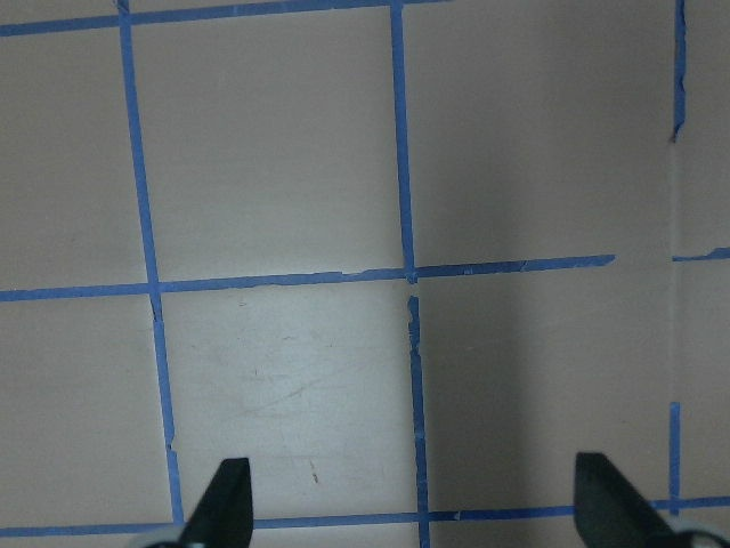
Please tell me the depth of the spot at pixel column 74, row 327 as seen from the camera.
504 mm

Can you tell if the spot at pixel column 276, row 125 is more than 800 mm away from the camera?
no

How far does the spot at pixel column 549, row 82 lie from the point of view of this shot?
467 mm

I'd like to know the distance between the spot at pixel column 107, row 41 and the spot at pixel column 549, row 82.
394 mm

